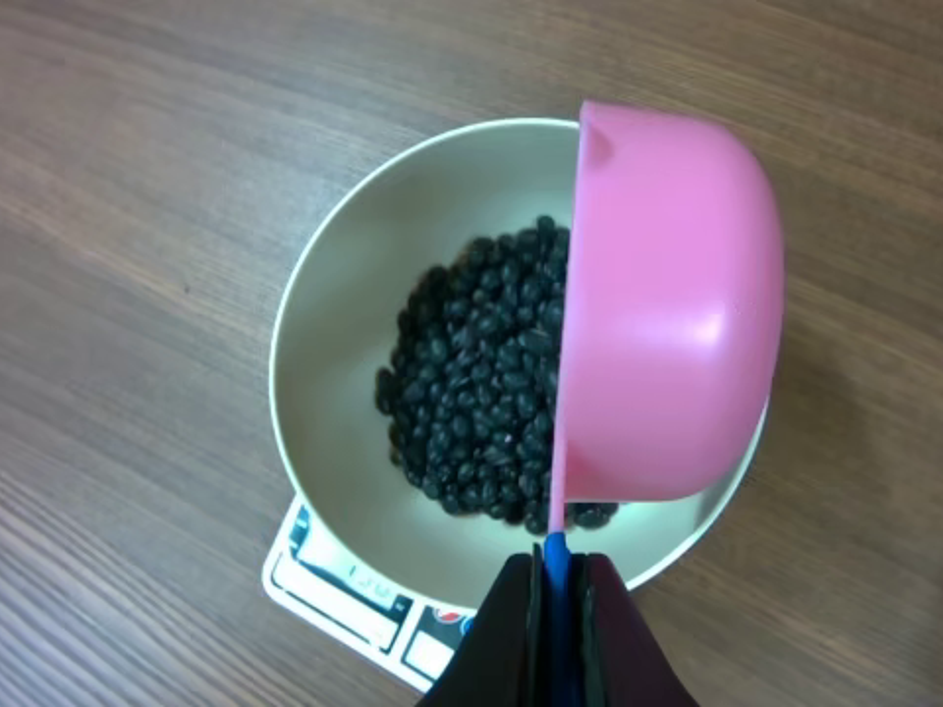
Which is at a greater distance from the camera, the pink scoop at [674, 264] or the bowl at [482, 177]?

The more distant is the bowl.

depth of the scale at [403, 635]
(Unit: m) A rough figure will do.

0.28 m from the camera.

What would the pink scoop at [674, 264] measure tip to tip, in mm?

Approximately 61 mm.

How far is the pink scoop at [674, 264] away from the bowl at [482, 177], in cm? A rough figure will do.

17 cm or so.

